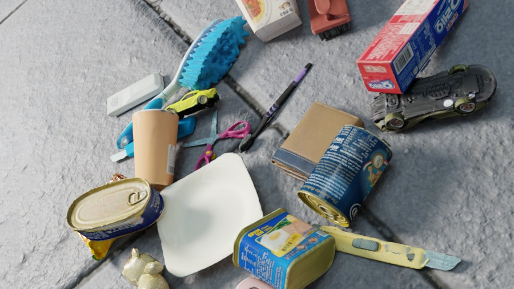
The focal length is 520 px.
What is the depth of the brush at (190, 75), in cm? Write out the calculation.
Opposite edges: (225, 19), (123, 147)
Actual span across the view ~ 29.7 cm
Span in pixels = sqrt((225 - 123)**2 + (147 - 19)**2) = 164 px
Depth = focal length * actual span / span in pixels = 520 * 29.7 / 164 = 94.2 cm
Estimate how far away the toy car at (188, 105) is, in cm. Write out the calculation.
Opposite edges: (165, 110), (216, 89)
Actual span across the view ~ 9.5 cm
Span in pixels = sqrt((216 - 165)**2 + (110 - 89)**2) = 55 px
Depth = focal length * actual span / span in pixels = 520 * 9.5 / 55 = 89.8 cm
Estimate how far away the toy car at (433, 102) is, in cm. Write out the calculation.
Opposite edges: (371, 112), (496, 81)
Actual span across the view ~ 16.7 cm
Span in pixels = sqrt((496 - 371)**2 + (112 - 81)**2) = 129 px
Depth = focal length * actual span / span in pixels = 520 * 16.7 / 129 = 67.3 cm
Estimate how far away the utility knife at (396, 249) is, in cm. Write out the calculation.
Opposite edges: (313, 225), (460, 261)
Actual span across the view ~ 18.3 cm
Span in pixels = sqrt((460 - 313)**2 + (261 - 225)**2) = 151 px
Depth = focal length * actual span / span in pixels = 520 * 18.3 / 151 = 63.0 cm
